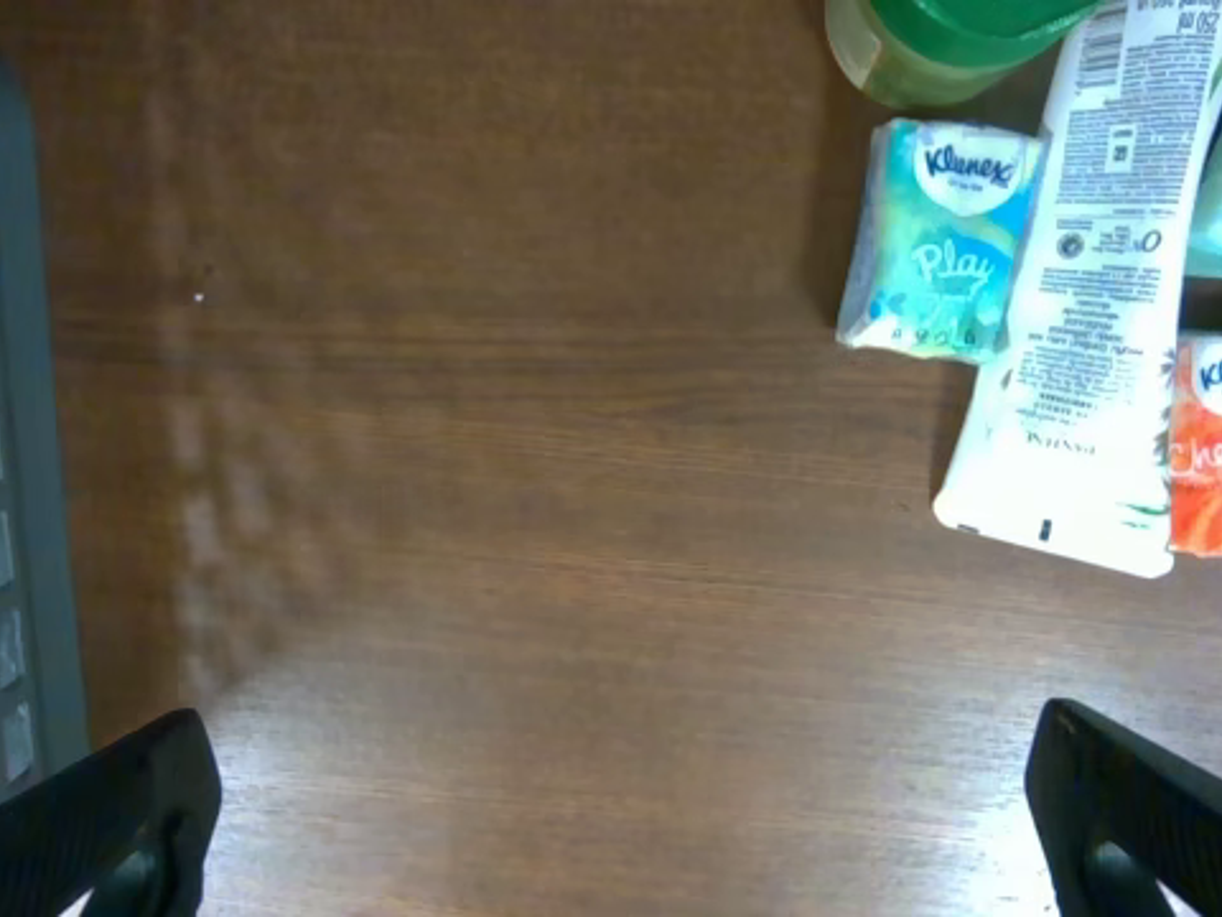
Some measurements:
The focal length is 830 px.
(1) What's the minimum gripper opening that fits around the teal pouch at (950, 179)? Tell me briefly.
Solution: About 4.9 cm.
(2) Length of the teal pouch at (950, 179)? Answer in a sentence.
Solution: I'd put the teal pouch at (950, 179) at 7.3 cm.
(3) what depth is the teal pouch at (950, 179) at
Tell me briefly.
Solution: About 26.1 cm.
